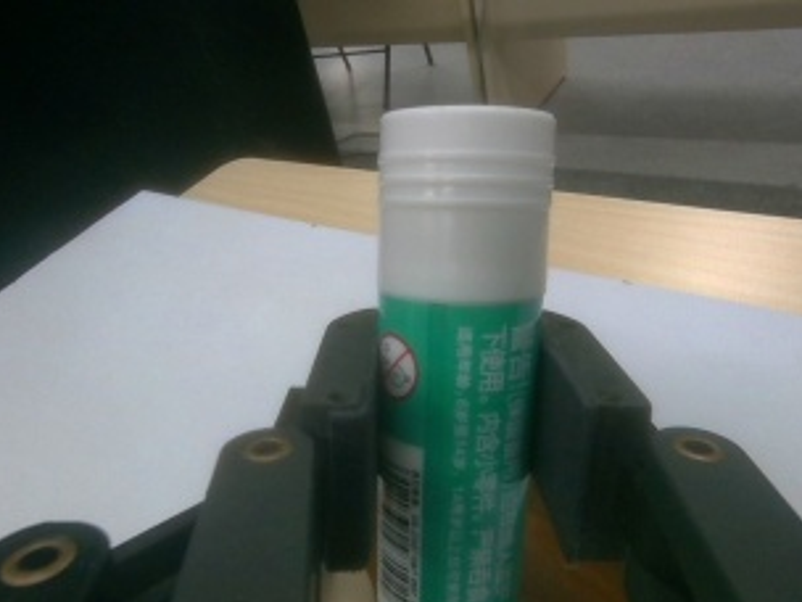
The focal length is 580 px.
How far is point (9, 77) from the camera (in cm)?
70.9
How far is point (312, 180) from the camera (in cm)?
46.4
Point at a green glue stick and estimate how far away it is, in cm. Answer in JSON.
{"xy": [465, 162], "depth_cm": 7.3}
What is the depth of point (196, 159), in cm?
97.1
